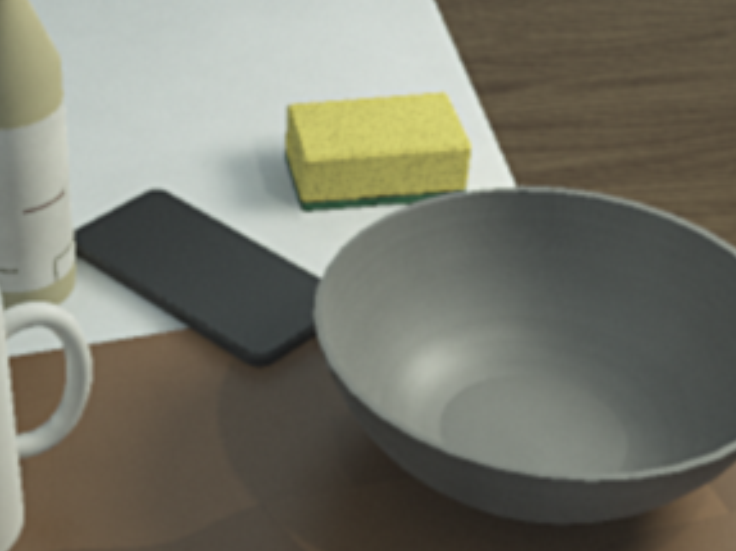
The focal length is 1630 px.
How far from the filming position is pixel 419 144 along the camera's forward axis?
86.1 cm

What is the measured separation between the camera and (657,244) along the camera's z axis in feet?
2.493

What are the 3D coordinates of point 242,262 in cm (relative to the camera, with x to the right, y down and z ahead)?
(-6.2, -0.7, 81.3)

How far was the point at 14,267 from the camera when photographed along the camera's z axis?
2.512ft

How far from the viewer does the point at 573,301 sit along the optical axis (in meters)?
0.774

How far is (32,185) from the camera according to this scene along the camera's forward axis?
74.3 cm

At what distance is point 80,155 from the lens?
2.962 ft

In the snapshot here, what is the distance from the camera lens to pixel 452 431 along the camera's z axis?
72.8 cm

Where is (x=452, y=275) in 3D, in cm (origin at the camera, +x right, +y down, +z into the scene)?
(3.8, 0.0, 76.8)

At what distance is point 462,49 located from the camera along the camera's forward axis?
2.801 m
